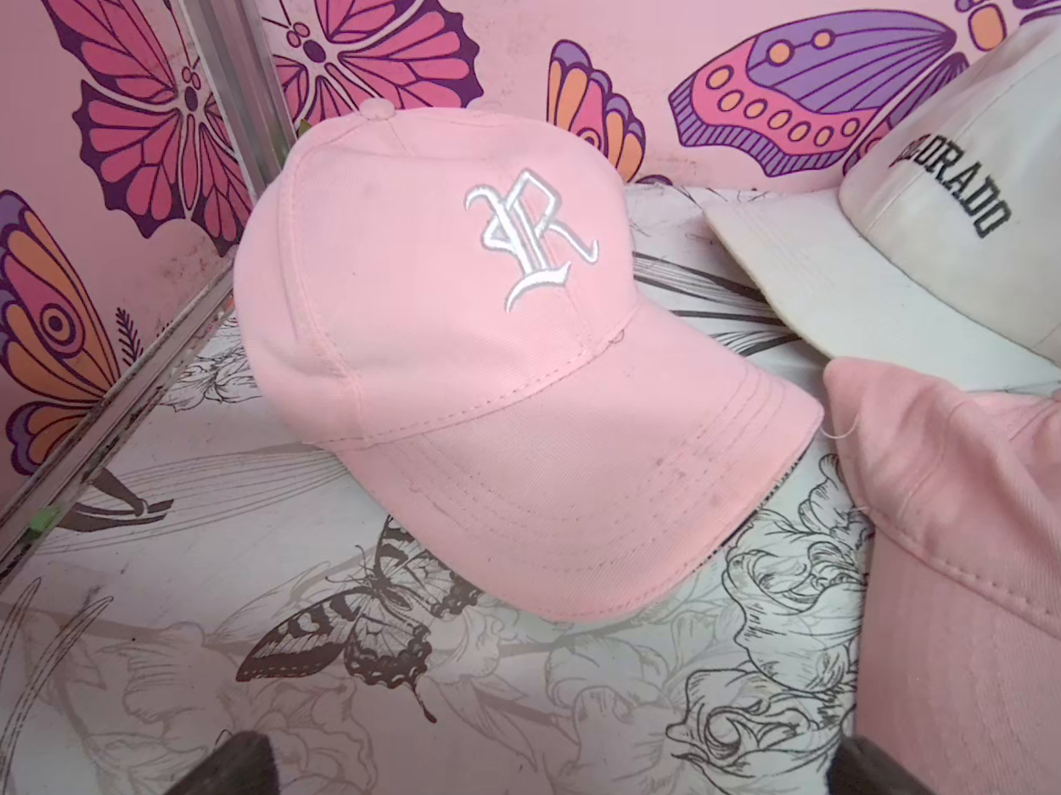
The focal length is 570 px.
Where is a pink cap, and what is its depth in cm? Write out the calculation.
Position in the image: (555, 431)
Opposite edges: (297, 142), (709, 554)
Span in pixels = sqrt((709 - 297)**2 + (554 - 142)**2) = 583 px
Real span ~ 19.6 cm
Depth = focal length * real span / span in pixels = 570 * 19.6 / 583 = 19.2 cm
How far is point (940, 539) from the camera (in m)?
0.166
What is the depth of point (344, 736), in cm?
17.2
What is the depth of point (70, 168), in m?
0.297
